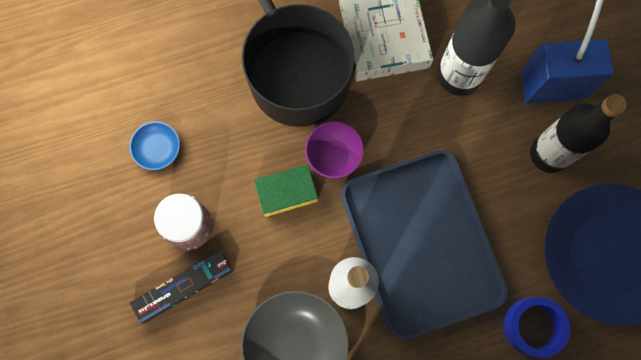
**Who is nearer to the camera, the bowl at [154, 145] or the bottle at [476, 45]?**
The bottle, I think.

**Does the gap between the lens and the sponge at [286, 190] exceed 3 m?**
nope

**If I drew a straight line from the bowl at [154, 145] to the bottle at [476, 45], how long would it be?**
About 0.62 m apart.

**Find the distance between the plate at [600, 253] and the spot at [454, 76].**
I get 0.42 m.

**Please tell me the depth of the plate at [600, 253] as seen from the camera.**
The depth is 1.27 m.

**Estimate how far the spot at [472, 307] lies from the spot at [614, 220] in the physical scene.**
Approximately 0.31 m.

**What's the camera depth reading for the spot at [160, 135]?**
I'd estimate 1.32 m.

